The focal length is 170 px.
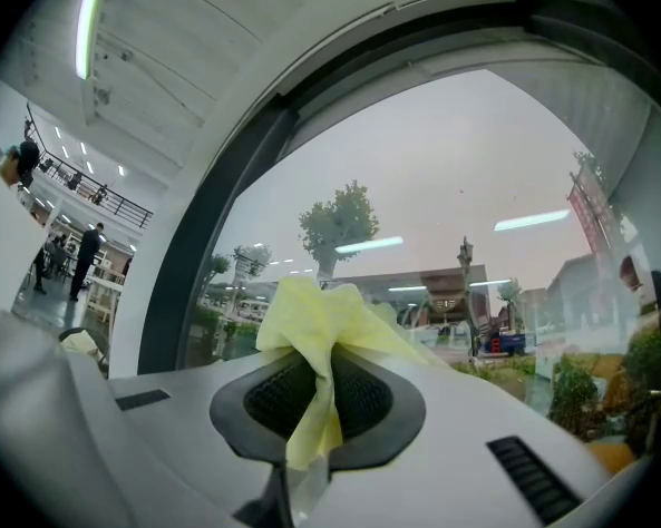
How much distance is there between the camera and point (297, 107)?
877mm

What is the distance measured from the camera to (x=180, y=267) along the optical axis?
43.8cm

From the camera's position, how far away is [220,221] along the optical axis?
56.2cm

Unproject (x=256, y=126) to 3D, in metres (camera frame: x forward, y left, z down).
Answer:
(0.712, 0.400, -0.751)

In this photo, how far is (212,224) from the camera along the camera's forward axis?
21.17 inches

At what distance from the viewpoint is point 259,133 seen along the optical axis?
0.717 meters

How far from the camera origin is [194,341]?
0.435 m

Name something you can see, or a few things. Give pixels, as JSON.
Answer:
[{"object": "dark slotted vent", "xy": [527, 479]}]

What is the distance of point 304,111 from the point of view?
0.908 m

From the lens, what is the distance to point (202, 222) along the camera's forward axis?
508 millimetres

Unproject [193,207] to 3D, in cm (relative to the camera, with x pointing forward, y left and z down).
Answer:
(48.4, 49.3, -20.0)
